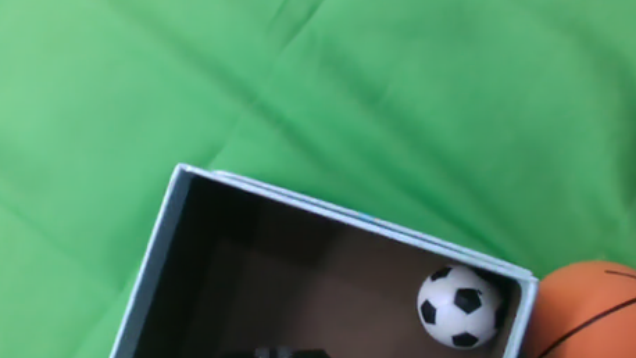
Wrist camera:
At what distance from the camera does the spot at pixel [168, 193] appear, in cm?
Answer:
Maybe 25.2 centimetres.
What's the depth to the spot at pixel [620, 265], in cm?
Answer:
The depth is 25.1 centimetres.
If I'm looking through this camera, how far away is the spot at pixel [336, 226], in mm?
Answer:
Looks like 310 millimetres.
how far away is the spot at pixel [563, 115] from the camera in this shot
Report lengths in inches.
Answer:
The camera is 11.7 inches from the spot at pixel [563, 115].
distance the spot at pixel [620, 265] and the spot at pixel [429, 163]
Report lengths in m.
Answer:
It comes to 0.094 metres.
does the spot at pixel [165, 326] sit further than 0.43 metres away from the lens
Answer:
no
